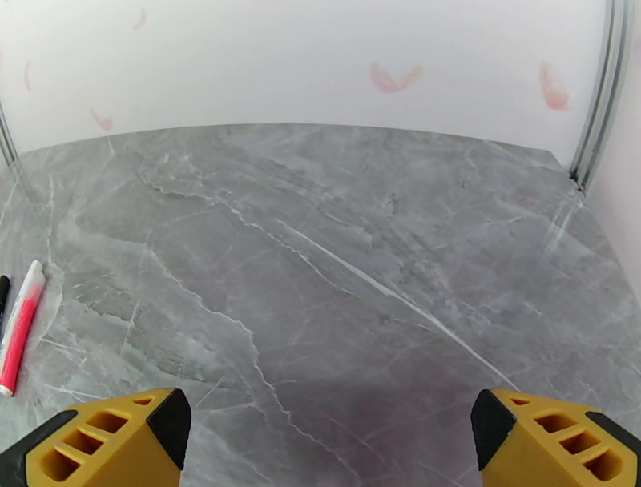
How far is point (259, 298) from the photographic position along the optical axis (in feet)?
0.77

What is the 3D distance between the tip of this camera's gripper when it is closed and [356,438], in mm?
95

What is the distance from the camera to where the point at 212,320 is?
0.22 metres

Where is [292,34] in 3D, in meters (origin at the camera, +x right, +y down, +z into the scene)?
(-0.045, -0.260, 0.356)

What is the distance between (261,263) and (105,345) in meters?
0.14

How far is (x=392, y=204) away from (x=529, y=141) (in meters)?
0.27

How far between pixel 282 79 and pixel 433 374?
38.3 cm

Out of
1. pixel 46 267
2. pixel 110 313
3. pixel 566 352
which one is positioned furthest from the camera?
pixel 46 267

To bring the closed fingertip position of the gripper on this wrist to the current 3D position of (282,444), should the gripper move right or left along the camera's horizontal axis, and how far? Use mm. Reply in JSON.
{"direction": "left", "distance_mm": 28}

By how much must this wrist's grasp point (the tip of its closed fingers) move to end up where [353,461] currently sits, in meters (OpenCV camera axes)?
(0.011, 0.068, 0.064)

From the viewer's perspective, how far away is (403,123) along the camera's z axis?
42.5 cm

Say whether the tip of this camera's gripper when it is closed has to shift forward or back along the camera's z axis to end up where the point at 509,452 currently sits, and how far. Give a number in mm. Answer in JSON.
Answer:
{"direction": "back", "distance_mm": 25}

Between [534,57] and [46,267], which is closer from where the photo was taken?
[46,267]

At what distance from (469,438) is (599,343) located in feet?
0.47

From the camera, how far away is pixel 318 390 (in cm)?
18.6

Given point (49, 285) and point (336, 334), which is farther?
point (49, 285)

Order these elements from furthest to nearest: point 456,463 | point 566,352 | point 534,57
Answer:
point 534,57 > point 566,352 > point 456,463

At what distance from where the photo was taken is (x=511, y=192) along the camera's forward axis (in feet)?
1.07

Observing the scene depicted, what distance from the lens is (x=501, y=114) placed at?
15.27 inches

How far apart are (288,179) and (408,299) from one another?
0.18m

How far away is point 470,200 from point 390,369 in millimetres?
198

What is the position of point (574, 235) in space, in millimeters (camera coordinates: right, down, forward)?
(253, -9, 278)

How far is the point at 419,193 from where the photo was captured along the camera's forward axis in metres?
0.32

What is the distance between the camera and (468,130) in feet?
1.36

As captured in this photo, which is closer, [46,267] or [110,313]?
[110,313]

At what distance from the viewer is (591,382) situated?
0.553 ft

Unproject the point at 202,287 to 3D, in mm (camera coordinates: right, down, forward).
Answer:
(-96, 32, 241)
